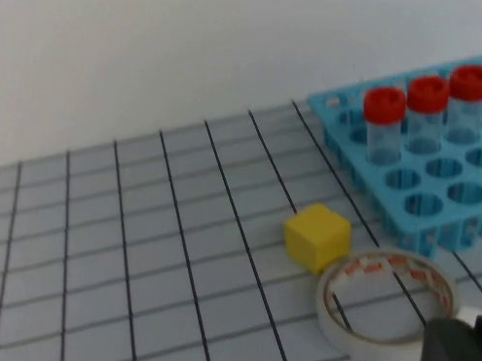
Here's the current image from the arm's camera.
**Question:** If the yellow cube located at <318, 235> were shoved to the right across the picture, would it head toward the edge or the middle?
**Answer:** the edge

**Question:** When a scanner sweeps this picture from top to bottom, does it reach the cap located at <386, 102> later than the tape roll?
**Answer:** no

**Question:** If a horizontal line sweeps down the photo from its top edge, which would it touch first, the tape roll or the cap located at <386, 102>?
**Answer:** the cap

